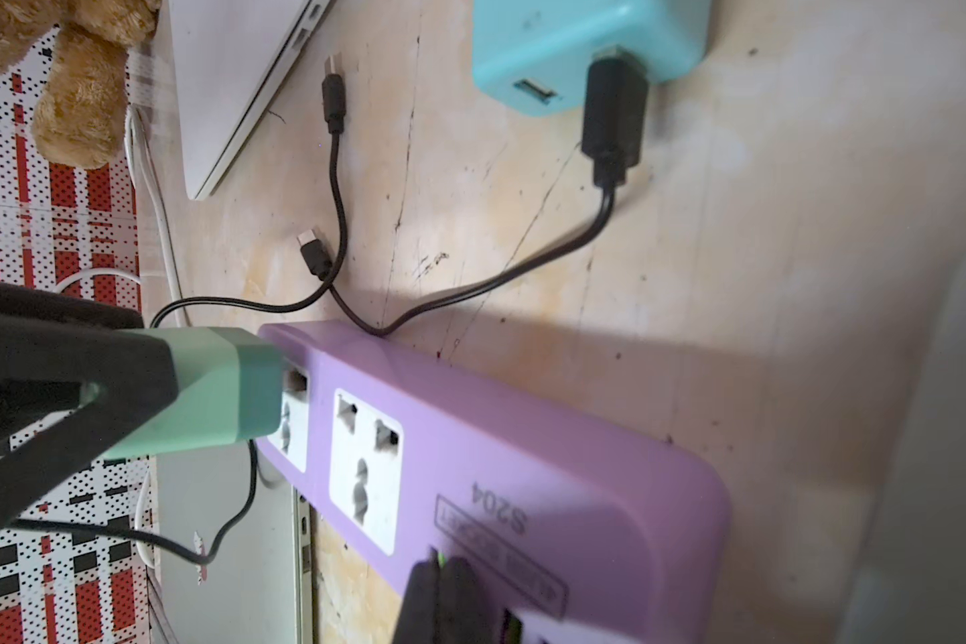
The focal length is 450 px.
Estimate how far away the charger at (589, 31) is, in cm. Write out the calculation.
Physical span ~ 4.3 cm
Endpoints: (473, 31), (707, 31)
Span in pixels = 707 - 473 = 234 px
Depth = focal length * physical span / span in pixels = 450 * 4.3 / 234 = 8.3 cm
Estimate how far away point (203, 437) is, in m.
0.127
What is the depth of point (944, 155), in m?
0.064
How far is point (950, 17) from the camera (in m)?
0.062
